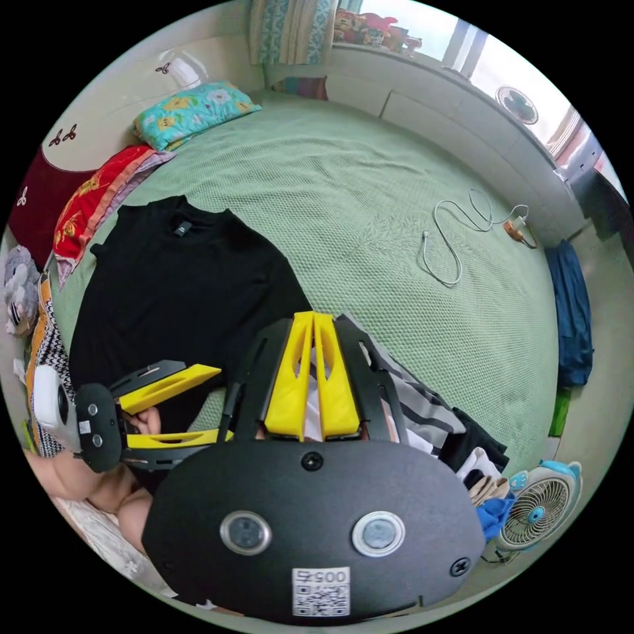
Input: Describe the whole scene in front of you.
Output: You are looking through a round fisheye view at a bed by a window, with a black shirt spread out on its green cover and other clothes piled near your gripper. A second gripper with yellow fingers is at the left, with a person's hand by it. Around the bed are a patterned pillow, a red cloth, a pale cable and a small fan.
Input: Where along the depth axis is pixel x=327, y=245, counting from the camera, in cm? No need to be exact. Number only.
Output: 28
Input: From where this photo was taken, how far away is the black shirt near x=178, y=284, in cm? No need to be exact. Number only.
Output: 23
Input: the depth at pixel x=416, y=388, in cm? No need to be exact. Number only.
Output: 18
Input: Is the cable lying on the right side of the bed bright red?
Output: No, the cable on the bed is white or light grey, not red.
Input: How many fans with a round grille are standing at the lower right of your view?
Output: There is one fan there.
